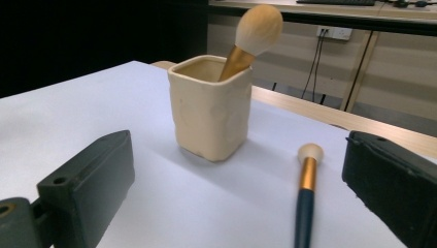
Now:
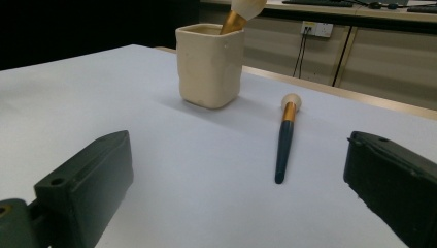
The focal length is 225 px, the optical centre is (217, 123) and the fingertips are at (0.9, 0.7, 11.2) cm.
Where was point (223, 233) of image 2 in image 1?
out of view
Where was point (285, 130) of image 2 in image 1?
[305, 203]
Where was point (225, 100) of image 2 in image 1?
[229, 151]
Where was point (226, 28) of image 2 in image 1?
[229, 68]
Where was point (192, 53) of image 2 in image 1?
[187, 100]
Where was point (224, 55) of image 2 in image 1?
[225, 106]
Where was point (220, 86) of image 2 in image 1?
[222, 138]
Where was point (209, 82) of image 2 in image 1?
[209, 135]
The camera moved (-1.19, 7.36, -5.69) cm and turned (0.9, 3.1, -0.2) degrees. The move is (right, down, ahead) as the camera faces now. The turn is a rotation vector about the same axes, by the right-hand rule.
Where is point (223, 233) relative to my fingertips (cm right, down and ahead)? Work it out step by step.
Same point in image 1: out of view, so can't triangulate
Depth by eye ≈ 17.4 cm
Right of the camera = (x - centre x) × depth / focal length = (223 - 217) × 17.4 / 225 = 0.5 cm
Down from the camera = (y - centre y) × depth / focal length = (233 - 123) × 17.4 / 225 = 8.5 cm
Offset = (right, down, depth) - fingertips = (0.5, 8.5, 17.4) - (0.9, 0.7, 11.2) = (-0.4, 7.8, 6.2) cm
Between the fingers? no
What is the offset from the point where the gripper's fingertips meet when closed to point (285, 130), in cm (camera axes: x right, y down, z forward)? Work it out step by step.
Same point in image 1: (305, 203)
Lens distortion: small
With the camera's turn undone = (305, 203) rotated by (-0.9, -3.1, 0.2) degrees = (291, 206)
Disparity in y = 206 - 130 = 76 px
Pixels from centre = 206 - 123 = 83 px
Depth = (focal length × move down - pixels from centre × move ahead) / disparity = (225 × 7.36 - 83 × (-5.69)) / 76 = (1656 - (-472.27)) / 76 = 2128.27 / 76 = 28.0 cm
Right of the camera = (x - centre x) × depth / focal length = (285 - 217) × 28.0 / 225 = 8.5 cm
Down from the camera = (y - centre y) × depth / focal length = (130 - 123) × 28.0 / 225 = 0.9 cm
Offset = (right, down, depth) - fingertips = (8.5, 0.9, 28.0) - (0.9, 0.7, 11.2) = (7.6, 0.2, 16.8) cm
Between the fingers? no
